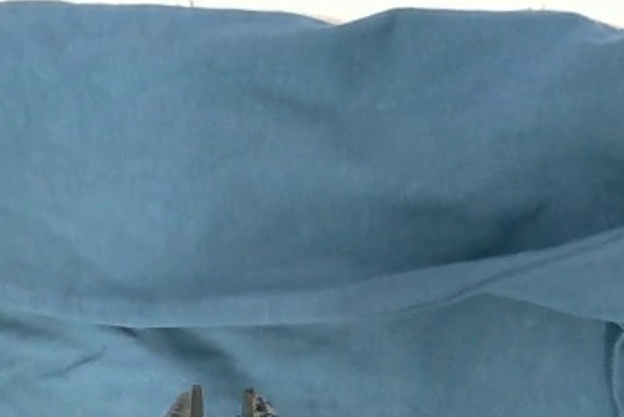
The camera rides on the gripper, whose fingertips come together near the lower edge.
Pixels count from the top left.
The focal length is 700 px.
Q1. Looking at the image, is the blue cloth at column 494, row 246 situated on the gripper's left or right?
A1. Looks like right.

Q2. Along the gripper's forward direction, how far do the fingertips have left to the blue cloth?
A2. 71 mm forward.

